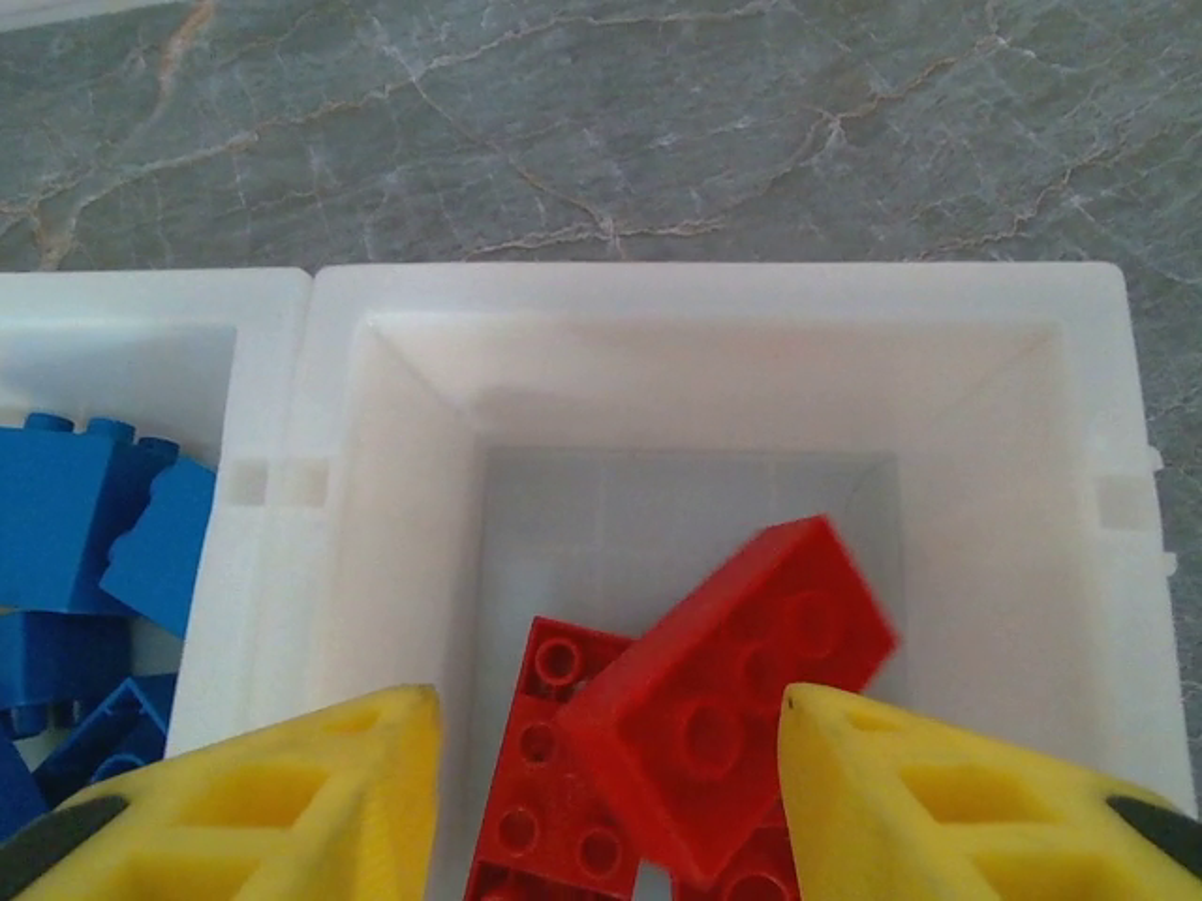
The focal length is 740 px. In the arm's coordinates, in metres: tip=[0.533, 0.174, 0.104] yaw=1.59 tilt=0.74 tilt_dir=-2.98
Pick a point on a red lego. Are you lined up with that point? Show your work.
Red lego: pixel (669, 733)
Where the gripper would land, going straight down: (625, 710)
Gap right in the image: about 0.006 m
Gap up in the image: about -0.004 m
Image right, in the arm's axes = (cos(yaw), sin(yaw)) = (cos(1.59), sin(1.59)) = (-0.019, 1.000)
Image up, in the arm's axes = (-sin(yaw), cos(yaw)) = (-1.000, -0.019)
Move = gap right * image right + gap up * image up = 0.006 * (-0.019, 1.000) + (-0.004) * (-1.000, -0.019) = (0.004, 0.006) m
Goal = tip + move = (0.533, 0.174) + (0.004, 0.006) = (0.537, 0.180) m
Distance to move = sqrt(0.004^2 + 0.006^2) = 0.007 m
Lined up (within 0.02 m)? 0.007 < 0.02, so yes
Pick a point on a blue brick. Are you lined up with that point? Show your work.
Blue brick: pixel (72, 488)
Where the gripper would land, going straight down: (625, 710)
Gap right in the image: about -0.123 m
Gap up in the image: about 0.042 m
Image right, in the arm's axes = (cos(yaw), sin(yaw)) = (cos(1.59), sin(1.59)) = (-0.019, 1.000)
Image up, in the arm's axes = (-sin(yaw), cos(yaw)) = (-1.000, -0.019)
Move = gap right * image right + gap up * image up = -0.123 * (-0.019, 1.000) + 0.042 * (-1.000, -0.019) = (-0.040, -0.124) m
Goal = tip + move = (0.533, 0.174) + (-0.040, -0.124) = (0.493, 0.050) m
Distance to move = sqrt((-0.040)^2 + (-0.124)^2) = 0.130 m
Lined up (within 0.02 m)? 0.130 >= 0.02, so no
